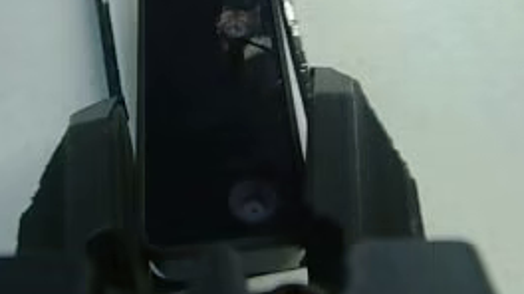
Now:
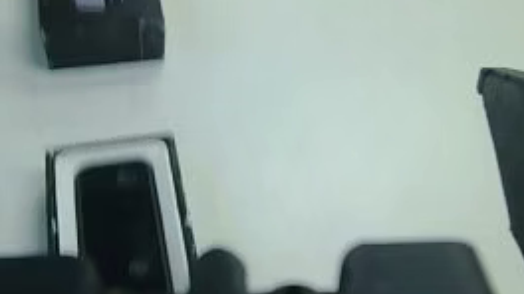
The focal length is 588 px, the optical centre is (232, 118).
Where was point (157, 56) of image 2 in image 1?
out of view
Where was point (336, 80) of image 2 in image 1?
out of view
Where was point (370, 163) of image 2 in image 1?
out of view
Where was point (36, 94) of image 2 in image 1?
out of view
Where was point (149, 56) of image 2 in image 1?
out of view
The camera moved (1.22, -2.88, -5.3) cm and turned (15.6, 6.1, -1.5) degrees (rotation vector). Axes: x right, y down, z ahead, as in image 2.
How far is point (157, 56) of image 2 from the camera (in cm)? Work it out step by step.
Match in image 1: out of view, so can't triangulate
Estimated depth ≈ 27.7 cm
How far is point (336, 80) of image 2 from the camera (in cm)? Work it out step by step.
Match in image 1: out of view, so can't triangulate
Estimated depth ≈ 28.4 cm
